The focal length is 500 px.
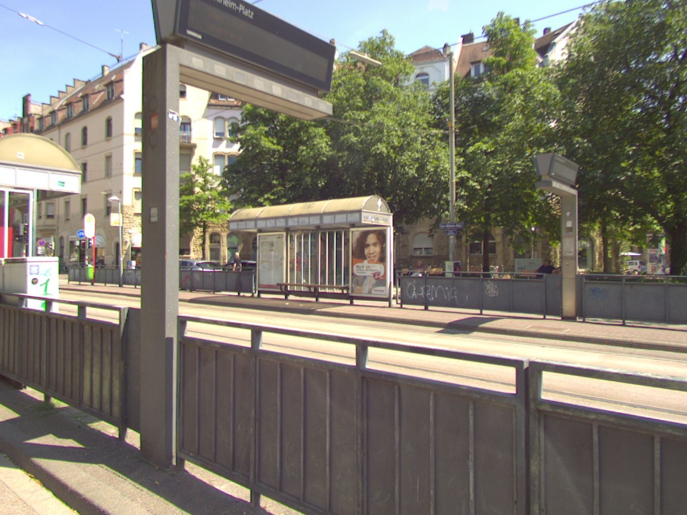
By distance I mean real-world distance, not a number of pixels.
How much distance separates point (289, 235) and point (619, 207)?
12.1 meters

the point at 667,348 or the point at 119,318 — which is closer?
the point at 667,348

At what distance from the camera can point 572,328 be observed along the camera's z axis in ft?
32.1

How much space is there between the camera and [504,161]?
1892cm

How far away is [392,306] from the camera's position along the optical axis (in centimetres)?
1340

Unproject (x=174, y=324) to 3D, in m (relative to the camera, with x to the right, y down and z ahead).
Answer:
(-3.78, 1.47, 10.98)

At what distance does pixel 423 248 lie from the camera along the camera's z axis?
44.0 meters

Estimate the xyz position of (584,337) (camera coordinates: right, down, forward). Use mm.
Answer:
(4089, 1316, 8999)

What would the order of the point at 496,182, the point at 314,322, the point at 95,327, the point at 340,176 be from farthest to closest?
1. the point at 340,176
2. the point at 496,182
3. the point at 314,322
4. the point at 95,327

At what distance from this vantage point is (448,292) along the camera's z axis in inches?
498

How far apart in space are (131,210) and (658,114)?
38.3 meters

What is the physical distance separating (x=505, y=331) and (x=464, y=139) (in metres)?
18.3

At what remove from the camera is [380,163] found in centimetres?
2271

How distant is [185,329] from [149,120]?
771 cm

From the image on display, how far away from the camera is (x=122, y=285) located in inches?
879

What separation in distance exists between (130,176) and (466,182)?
28.9 metres

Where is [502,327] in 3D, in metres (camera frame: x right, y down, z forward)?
(2.99, 1.30, 9.84)

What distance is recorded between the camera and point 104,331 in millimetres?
9761

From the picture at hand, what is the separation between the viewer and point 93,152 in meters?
45.8

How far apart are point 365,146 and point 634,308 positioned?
1466 centimetres

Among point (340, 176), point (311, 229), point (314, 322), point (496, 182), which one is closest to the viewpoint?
point (314, 322)

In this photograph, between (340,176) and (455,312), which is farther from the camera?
(340,176)
